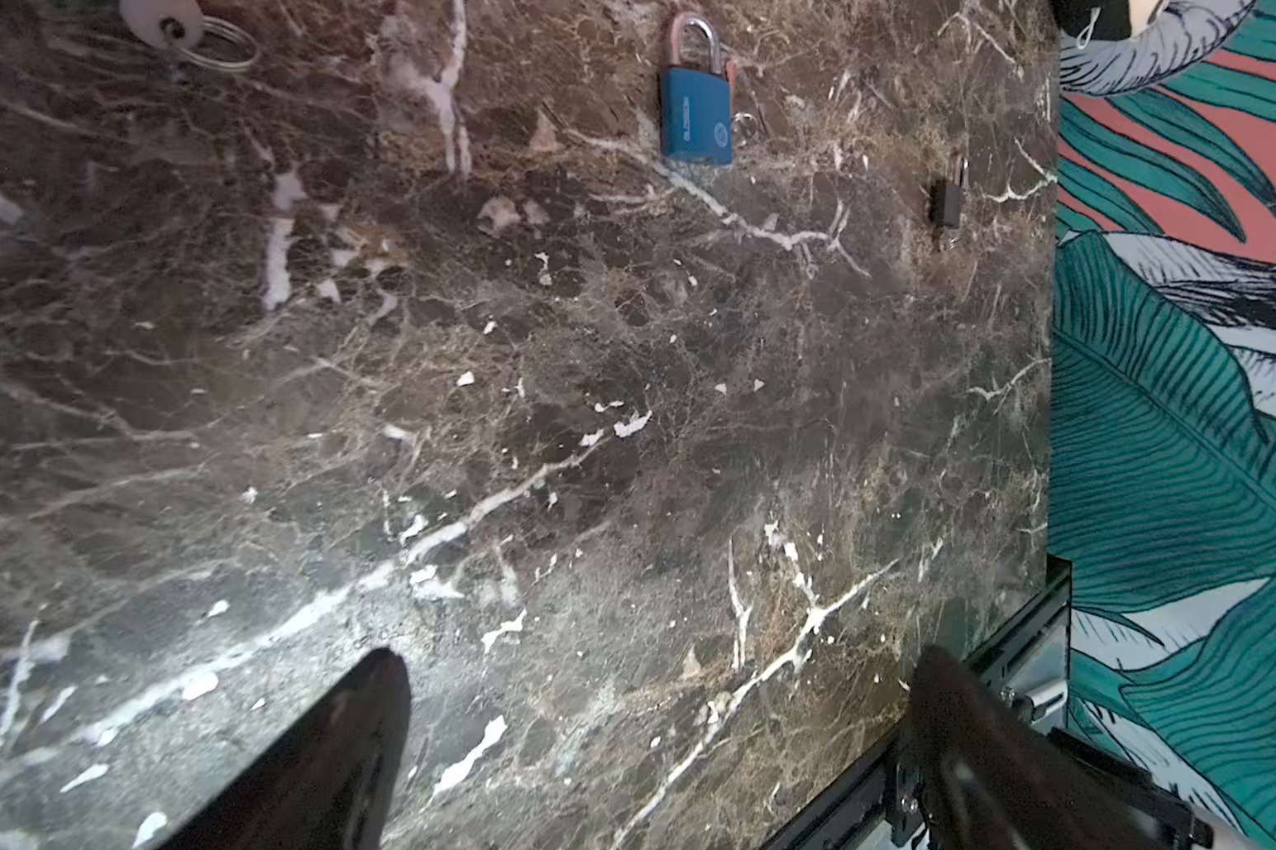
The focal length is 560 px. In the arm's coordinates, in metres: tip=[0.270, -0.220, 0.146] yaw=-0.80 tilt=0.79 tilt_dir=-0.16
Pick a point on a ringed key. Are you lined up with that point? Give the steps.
Ringed key: pixel (164, 18)
Spot straight below the gripper: (411, 506)
Offset right in the picture ≈ -0.063 m
Offset up in the picture ≈ 0.135 m
Picture right, in the arm's axes = (cos(yaw), sin(yaw)) = (cos(-0.80), sin(-0.80)) = (0.697, -0.717)
Picture up, in the arm's axes = (-sin(yaw), cos(yaw)) = (0.717, 0.697)
Move = offset right × picture right + offset up × picture up = -0.063 × (0.697, -0.717) + 0.135 × (0.717, 0.697) = (0.053, 0.139) m
New position = tip + move = (0.270, -0.220) + (0.053, 0.139) = (0.323, -0.081) m
Length of the move = √(0.053² + 0.139²) = 0.149 m
Lined up (within 0.02 m)? 0.149 ≥ 0.02, so no
